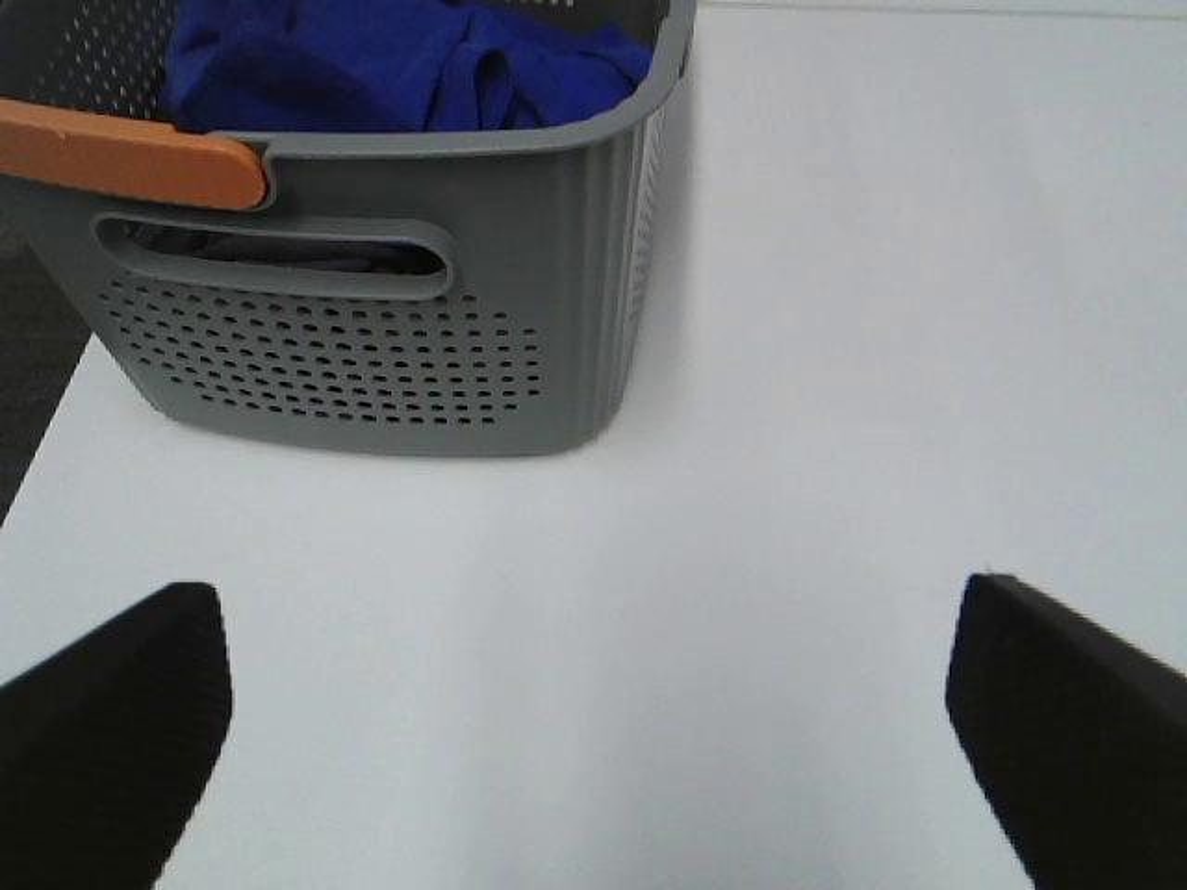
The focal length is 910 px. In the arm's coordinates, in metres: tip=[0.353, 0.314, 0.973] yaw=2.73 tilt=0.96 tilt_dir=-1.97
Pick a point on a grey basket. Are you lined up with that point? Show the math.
Grey basket: at (371, 353)
Going straight down, the gripper lands at: (581, 887)
Error right in the image ≈ -0.083 m
Error up in the image ≈ 0.173 m
Image right, in the arm's axes = (cos(yaw), sin(yaw)) = (cos(2.73), sin(2.73)) = (-0.916, 0.400)
Image up, in the arm's axes = (-sin(yaw), cos(yaw)) = (-0.400, -0.916)
Move = error right × image right + error up × image up = -0.083 × (-0.916, 0.400) + 0.173 × (-0.400, -0.916) = (0.007, -0.192) m
New position = tip + move = (0.353, 0.314) + (0.007, -0.192) = (0.360, 0.122) m
Distance to move = √(0.007² + (-0.192)²) = 0.192 m
Lined up (within 0.02 m)? 0.192 ≥ 0.02, so no
